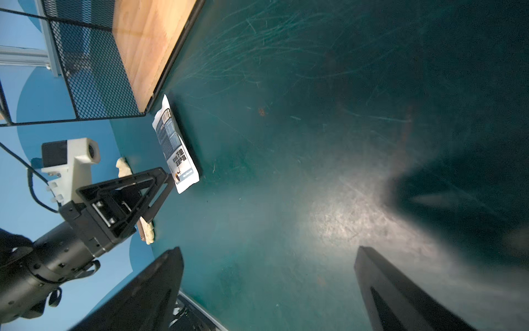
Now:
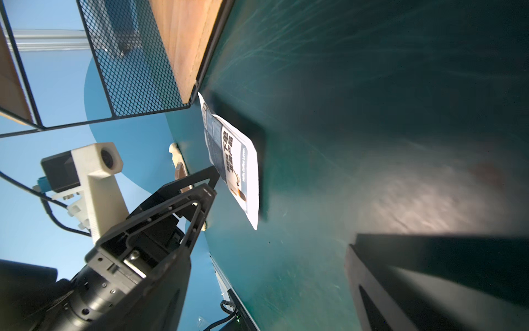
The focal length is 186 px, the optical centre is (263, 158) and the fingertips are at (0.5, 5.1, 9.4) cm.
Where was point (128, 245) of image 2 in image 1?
[98, 195]
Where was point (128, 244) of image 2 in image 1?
[98, 194]
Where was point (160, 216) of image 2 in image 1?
[125, 182]
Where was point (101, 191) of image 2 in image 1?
[80, 172]
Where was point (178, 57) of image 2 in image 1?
[139, 77]
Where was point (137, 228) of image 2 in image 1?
[107, 186]
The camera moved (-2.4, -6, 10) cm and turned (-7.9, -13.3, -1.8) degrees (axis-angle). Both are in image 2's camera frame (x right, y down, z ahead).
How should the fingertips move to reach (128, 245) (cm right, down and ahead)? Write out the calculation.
In image 1: (98, 195)
Lens distortion: small
Corrected for the turn = (98, 195) rotated by (7.9, 13.3, 1.8) degrees = (164, 162)
Disparity in y = 162 − 245 = -83 px
Pixels from centre = 162 − 158 = 4 px
Depth = (focal length × move down − pixels from centre × move ahead) ÷ disparity = (186 × (-6) − 4 × 10) ÷ (-83) = (-1116 − 40) ÷ (-83) = -1156 ÷ (-83) = 13.9 cm
Right of the camera ≈ -10.2 cm
Down from the camera ≈ 6.2 cm
Offset = (right, down, depth) − fingertips = (-10.2, 6.2, 13.9) − (0.5, 5.1, 9.4) = (-10.7, 1.1, 4.5) cm
Is that point where the fingertips would close? no
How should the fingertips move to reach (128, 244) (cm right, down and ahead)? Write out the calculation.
In image 1: (98, 194)
Lens distortion: small
Corrected for the turn = (98, 194) rotated by (7.9, 13.3, 1.8) degrees = (164, 161)
Disparity in y = 161 − 244 = -83 px
Pixels from centre = 161 − 158 = 3 px
Depth = (focal length × move down − pixels from centre × move ahead) ÷ disparity = (186 × (-6) − 3 × 10) ÷ (-83) = (-1116 − 30) ÷ (-83) = -1146 ÷ (-83) = 13.8 cm
Right of the camera ≈ -10.1 cm
Down from the camera ≈ 6.1 cm
Offset = (right, down, depth) − fingertips = (-10.1, 6.1, 13.8) − (0.5, 5.1, 9.4) = (-10.6, 1.0, 4.4) cm
Is that point where the fingertips would close? no
